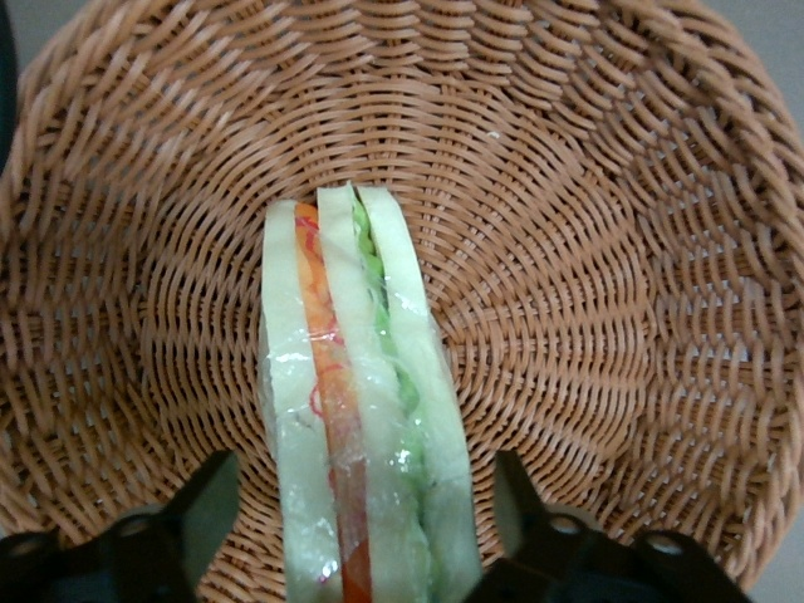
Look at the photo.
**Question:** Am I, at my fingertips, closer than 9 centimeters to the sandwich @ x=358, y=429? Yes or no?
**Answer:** Yes

